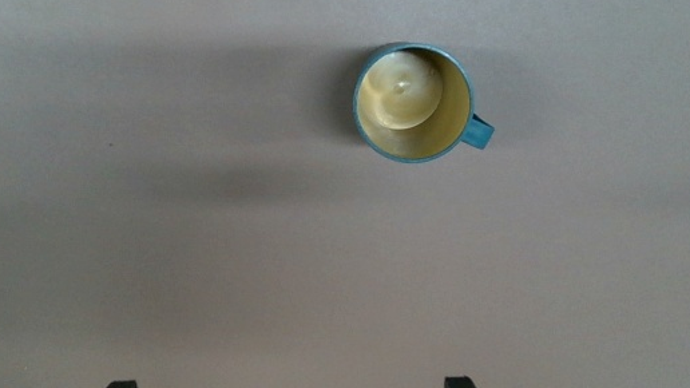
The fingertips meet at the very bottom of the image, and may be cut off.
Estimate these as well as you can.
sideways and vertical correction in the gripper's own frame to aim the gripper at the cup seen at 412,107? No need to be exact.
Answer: The gripper should go 9 cm right and 10 cm up.
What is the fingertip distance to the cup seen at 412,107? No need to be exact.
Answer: Distance is 33 cm.
